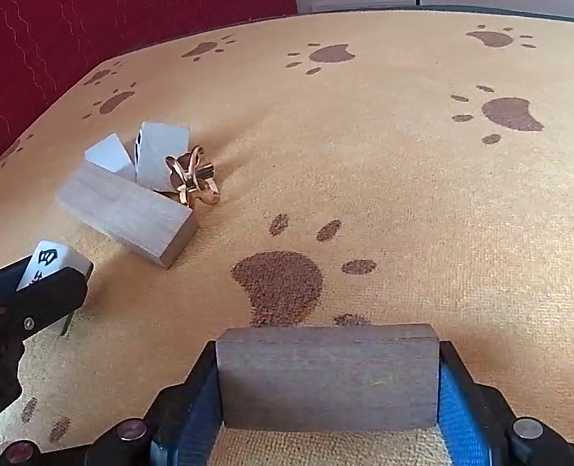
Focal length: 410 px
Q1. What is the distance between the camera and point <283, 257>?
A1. 7.2 inches

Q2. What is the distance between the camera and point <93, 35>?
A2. 20.9 inches

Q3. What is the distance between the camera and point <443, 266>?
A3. 6.2 inches

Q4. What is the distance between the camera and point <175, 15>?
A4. 28.3 inches

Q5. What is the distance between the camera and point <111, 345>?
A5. 6.7 inches

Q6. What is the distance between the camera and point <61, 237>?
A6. 9.4 inches

